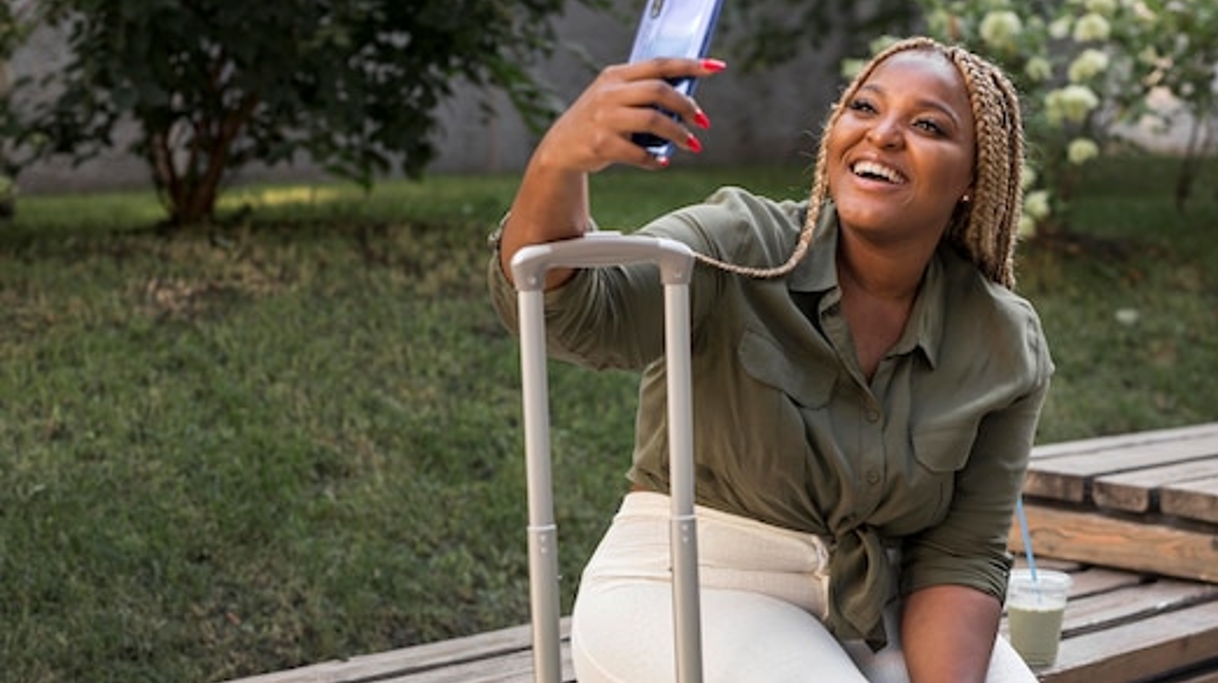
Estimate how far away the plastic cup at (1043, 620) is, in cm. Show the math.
Edge pixels: (1054, 570), (1034, 671)
Actual size ~ 16.3 cm
Apparent size = sqrt((1054 - 1034)**2 + (671 - 570)**2) = 103 px
Focal length ~ 1990 px
Depth = focal length * actual size / apparent size = 1990 * 16.3 / 103 = 314.9 cm
